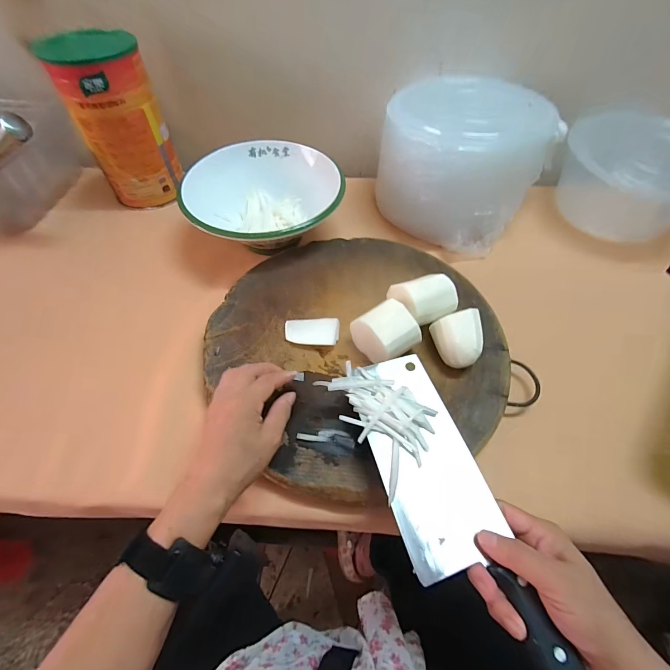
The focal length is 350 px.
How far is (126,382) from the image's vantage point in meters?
0.42

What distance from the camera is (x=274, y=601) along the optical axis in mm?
881

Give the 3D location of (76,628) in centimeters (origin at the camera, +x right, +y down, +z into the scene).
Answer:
(-17.4, 19.8, 23.4)

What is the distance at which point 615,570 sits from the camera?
2.965 feet

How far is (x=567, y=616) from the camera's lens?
0.22 metres

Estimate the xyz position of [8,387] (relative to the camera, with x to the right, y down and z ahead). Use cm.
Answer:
(-41.0, 6.6, 43.8)

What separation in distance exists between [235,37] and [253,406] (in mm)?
769

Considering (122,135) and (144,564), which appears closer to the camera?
(144,564)

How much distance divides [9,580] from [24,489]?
0.77 meters

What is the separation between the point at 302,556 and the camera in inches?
36.47

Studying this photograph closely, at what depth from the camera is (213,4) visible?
64.1 centimetres

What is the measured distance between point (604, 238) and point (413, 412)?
535 mm

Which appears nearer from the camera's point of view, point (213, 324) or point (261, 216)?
point (213, 324)

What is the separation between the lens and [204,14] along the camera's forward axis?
2.111 ft

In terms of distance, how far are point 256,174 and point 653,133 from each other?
0.60 m

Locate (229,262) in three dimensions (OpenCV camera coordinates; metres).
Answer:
(-0.166, -0.115, 0.550)

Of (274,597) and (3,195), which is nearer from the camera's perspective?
(3,195)

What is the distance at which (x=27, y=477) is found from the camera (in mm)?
379

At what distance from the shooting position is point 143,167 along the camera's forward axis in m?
0.58

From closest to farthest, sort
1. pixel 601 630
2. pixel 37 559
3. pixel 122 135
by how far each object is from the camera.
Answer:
pixel 601 630 < pixel 122 135 < pixel 37 559

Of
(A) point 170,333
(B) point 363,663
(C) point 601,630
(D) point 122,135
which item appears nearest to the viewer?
(C) point 601,630

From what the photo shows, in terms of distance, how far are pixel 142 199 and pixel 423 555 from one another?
0.67 m

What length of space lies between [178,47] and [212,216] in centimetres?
39.3
